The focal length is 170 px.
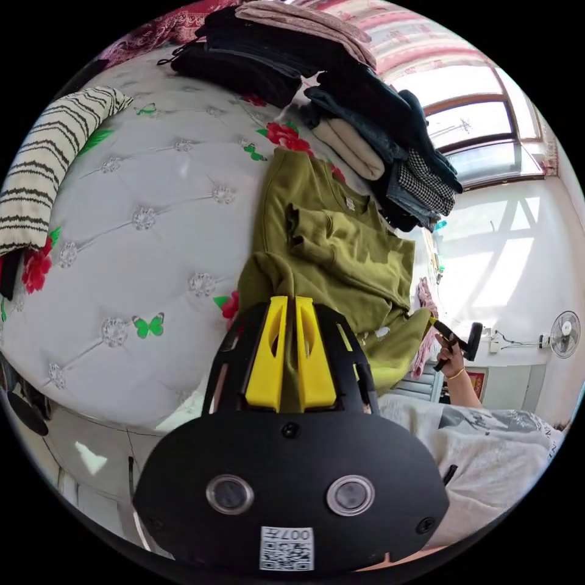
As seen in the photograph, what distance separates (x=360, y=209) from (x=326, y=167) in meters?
0.150

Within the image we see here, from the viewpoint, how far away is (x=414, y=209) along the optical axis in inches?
18.19

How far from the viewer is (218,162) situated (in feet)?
0.624

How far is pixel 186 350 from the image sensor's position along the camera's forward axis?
0.510ft

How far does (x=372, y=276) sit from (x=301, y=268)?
188 mm

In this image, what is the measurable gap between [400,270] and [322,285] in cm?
34.2

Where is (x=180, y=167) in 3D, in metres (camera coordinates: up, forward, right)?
(0.171, 0.157, -0.151)

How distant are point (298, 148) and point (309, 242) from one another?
10.26 inches

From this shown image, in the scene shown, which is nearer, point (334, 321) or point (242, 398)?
point (242, 398)

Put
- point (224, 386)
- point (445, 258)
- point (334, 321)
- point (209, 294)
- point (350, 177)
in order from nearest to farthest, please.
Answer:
point (224, 386) → point (334, 321) → point (209, 294) → point (350, 177) → point (445, 258)

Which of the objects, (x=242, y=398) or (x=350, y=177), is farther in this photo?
(x=350, y=177)

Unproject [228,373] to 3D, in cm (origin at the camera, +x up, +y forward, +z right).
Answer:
(-3.4, 6.8, -2.9)

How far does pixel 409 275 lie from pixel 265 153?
514 millimetres

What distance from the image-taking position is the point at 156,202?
0.143 metres

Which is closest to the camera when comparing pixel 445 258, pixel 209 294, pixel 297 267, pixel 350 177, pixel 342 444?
pixel 342 444

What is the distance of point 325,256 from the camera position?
24.9 centimetres

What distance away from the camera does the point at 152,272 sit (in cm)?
14.3

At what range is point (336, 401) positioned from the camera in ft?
0.202

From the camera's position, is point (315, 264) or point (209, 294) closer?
point (209, 294)

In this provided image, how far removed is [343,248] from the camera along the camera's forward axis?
0.301m

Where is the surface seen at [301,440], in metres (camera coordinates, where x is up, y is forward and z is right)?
(-0.045, 0.043, 0.002)

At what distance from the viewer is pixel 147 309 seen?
0.136m

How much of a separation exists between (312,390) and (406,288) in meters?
0.522
